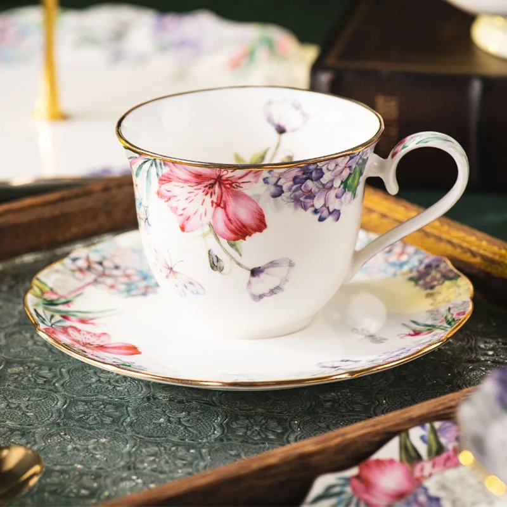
the teacup and saucer set at <253, 251> max extent: 146 mm.
the floral saucer at <322, 351> max extent: 151 mm.
true width of the white bone china cup at <261, 200>: 112 mm.
the floral saucer at <322, 351> z distance from camera: 413 mm.
distance between the white bone china cup at <261, 200> and the floral saucer at <322, 351>: 56 mm.
